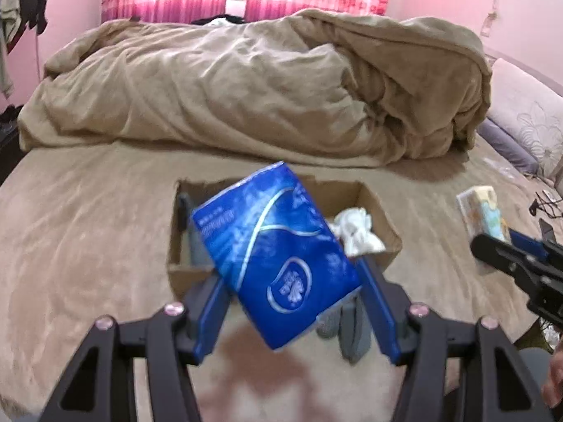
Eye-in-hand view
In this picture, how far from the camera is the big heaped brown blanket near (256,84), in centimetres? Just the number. 42.1
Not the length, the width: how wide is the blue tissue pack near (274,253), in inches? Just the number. 2.0
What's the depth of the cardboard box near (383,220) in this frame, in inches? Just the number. 12.1
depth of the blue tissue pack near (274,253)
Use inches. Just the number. 4.0
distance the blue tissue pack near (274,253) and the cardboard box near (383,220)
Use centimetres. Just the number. 23.9
